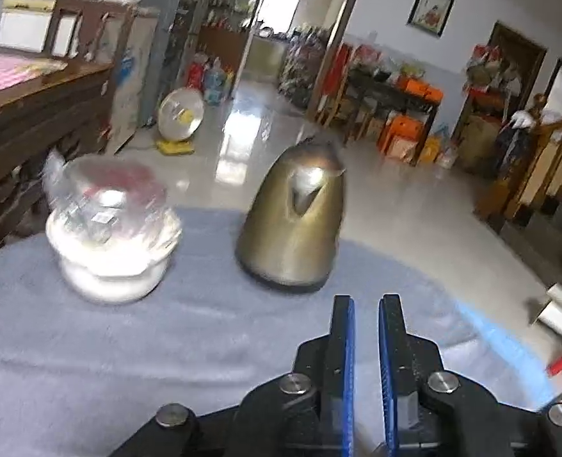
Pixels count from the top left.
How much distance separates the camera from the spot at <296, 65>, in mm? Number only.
4721
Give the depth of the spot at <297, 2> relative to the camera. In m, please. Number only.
4.29
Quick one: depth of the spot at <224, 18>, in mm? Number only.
4150
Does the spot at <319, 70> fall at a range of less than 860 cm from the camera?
yep
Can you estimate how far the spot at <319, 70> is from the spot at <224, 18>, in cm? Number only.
135
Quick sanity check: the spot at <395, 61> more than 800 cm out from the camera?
nope
